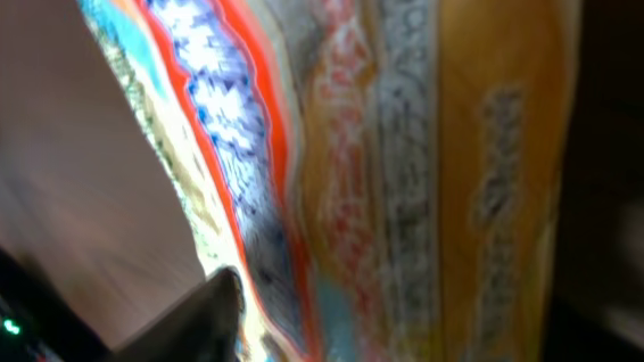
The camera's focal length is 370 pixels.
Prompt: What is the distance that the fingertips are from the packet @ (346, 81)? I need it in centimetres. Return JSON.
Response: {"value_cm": 6.0}

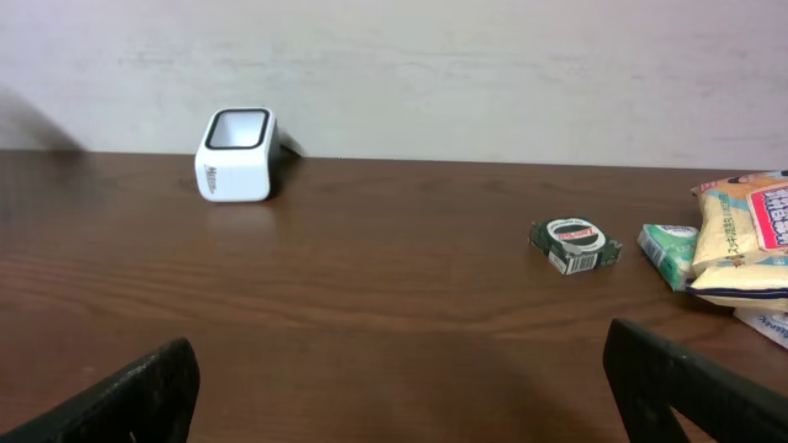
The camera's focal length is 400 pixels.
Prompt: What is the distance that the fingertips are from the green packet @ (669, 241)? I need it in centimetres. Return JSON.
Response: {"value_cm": 38.9}

